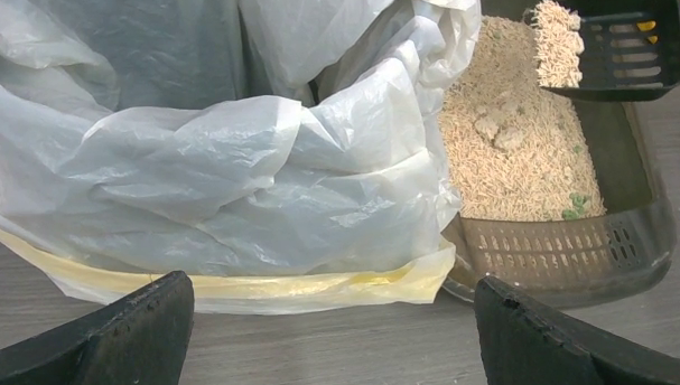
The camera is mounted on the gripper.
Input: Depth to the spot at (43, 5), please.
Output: 0.269 meters
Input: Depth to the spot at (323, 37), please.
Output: 0.244 meters
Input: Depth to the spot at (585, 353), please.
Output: 0.081 meters
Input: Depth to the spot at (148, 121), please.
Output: 0.163 meters
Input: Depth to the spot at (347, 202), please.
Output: 0.203 meters
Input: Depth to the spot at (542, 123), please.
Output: 0.522 meters
